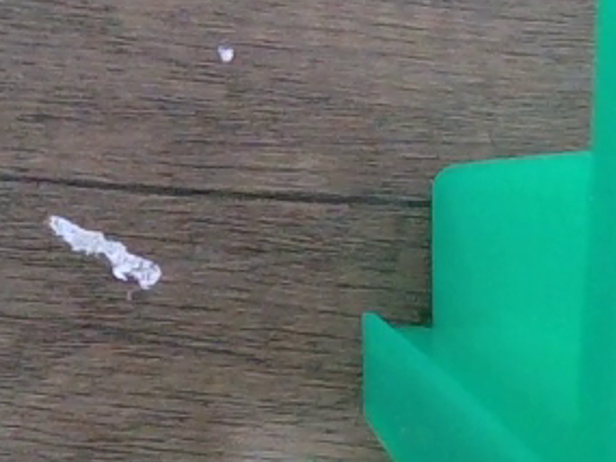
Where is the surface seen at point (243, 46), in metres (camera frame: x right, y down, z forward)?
(-0.008, -0.023, 0.111)

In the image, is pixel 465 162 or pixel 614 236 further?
pixel 465 162

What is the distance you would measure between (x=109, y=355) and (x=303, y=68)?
44 mm

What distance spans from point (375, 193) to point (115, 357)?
40 millimetres

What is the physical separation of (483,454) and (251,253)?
5.4cm

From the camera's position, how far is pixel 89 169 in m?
0.110

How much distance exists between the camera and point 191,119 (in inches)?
4.36

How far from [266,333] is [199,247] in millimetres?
14

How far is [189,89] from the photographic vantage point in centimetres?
11.1

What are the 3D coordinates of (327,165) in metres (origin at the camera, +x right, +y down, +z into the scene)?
(0.003, -0.008, 0.113)

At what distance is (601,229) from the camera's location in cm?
4.5

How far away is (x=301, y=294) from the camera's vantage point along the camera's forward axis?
113 mm

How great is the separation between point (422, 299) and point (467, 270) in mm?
15

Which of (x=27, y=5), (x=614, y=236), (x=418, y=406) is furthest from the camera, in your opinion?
(x=27, y=5)

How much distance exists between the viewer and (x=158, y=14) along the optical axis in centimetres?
11.0

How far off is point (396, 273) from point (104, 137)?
4.1cm

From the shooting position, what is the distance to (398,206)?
0.114 metres

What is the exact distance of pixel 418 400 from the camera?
0.288 ft

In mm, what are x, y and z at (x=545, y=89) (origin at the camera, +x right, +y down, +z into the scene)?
(32, -19, 115)

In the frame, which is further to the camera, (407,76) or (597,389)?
(407,76)

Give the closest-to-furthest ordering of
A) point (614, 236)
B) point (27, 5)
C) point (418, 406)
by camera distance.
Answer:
point (614, 236), point (418, 406), point (27, 5)

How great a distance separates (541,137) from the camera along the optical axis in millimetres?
115

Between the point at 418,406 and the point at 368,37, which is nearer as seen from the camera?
the point at 418,406
